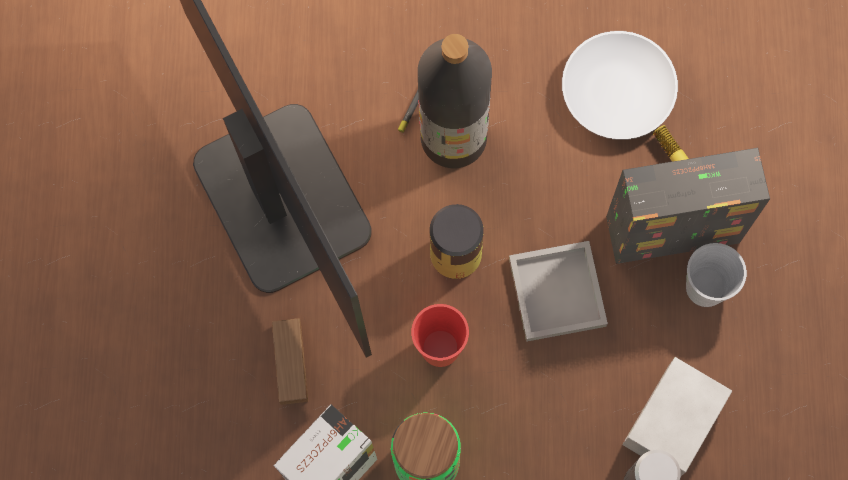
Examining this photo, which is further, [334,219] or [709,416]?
[334,219]

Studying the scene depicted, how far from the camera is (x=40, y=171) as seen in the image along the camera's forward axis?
6.736ft

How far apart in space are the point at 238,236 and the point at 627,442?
56.0cm

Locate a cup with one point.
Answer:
[440, 334]

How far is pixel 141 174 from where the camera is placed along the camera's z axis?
205.0 centimetres

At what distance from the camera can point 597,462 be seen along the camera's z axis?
6.371 ft

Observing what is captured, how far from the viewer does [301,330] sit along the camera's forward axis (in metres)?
1.99

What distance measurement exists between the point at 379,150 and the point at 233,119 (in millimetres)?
324

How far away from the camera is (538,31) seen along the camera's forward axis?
2.10 meters

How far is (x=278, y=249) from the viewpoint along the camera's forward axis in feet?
6.59

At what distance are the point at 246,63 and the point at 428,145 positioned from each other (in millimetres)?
283

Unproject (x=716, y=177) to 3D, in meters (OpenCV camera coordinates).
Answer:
(0.343, -0.073, 1.830)

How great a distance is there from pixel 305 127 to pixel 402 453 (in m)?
0.48

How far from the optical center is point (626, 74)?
2.07 metres

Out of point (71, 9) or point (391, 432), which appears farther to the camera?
point (71, 9)

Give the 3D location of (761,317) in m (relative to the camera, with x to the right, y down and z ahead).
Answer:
(0.430, 0.099, 1.987)

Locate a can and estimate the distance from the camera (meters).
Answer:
[456, 241], 1.893 meters

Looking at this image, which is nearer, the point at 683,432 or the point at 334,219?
the point at 683,432

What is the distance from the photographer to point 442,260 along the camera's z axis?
1931mm
